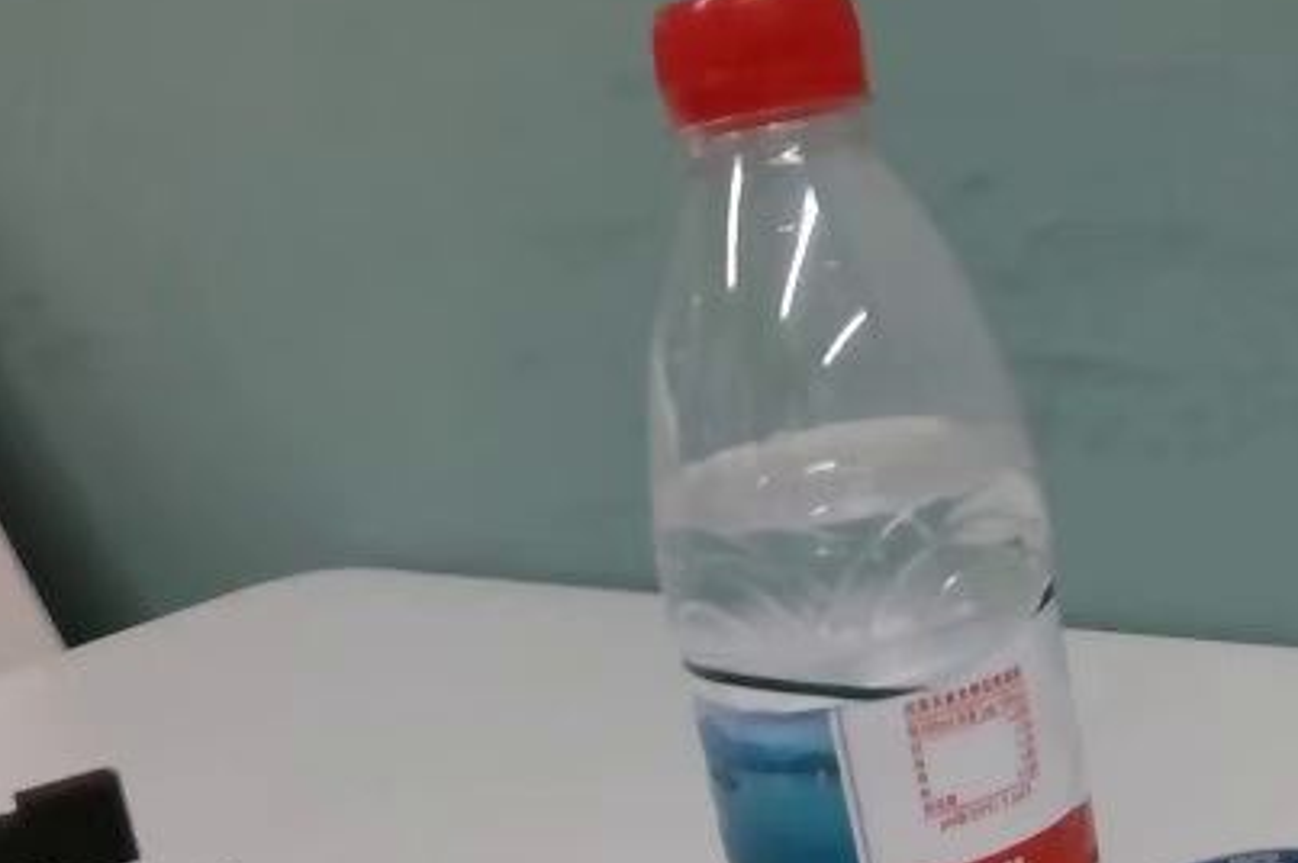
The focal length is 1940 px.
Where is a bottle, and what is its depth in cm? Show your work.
Location: (851, 510)
Edges: (672, 616), (1047, 555)
Size in pixels = sqrt((1047 - 672)**2 + (616 - 555)**2) = 380 px
True size ~ 6.1 cm
Distance from the camera = focal length * true size / size in pixels = 1940 * 6.1 / 380 = 31.1 cm
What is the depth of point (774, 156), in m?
0.300
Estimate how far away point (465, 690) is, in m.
0.771
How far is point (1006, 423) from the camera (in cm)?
31.7
